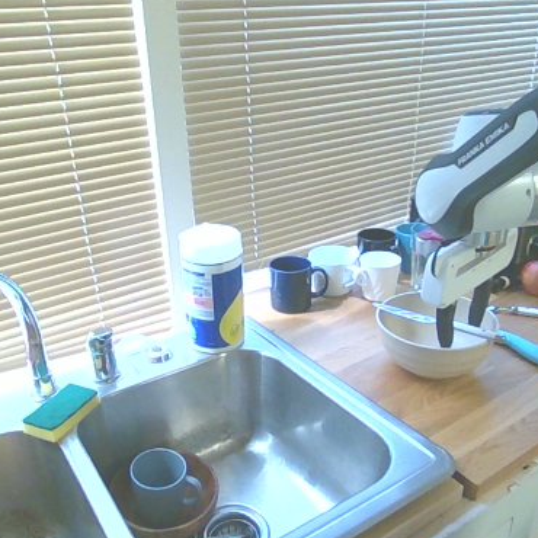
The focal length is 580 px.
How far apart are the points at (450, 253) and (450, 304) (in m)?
0.084
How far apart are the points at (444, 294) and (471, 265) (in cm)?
7.3
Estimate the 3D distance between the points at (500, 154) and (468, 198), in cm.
6.6
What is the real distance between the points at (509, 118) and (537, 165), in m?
0.051
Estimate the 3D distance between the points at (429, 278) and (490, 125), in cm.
26.2
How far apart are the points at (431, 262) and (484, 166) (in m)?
0.206
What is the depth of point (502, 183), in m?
0.585
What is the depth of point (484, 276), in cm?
85.0
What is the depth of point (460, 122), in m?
0.751
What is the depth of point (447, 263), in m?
0.768
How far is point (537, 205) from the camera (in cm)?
66.1
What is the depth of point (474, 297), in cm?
90.2
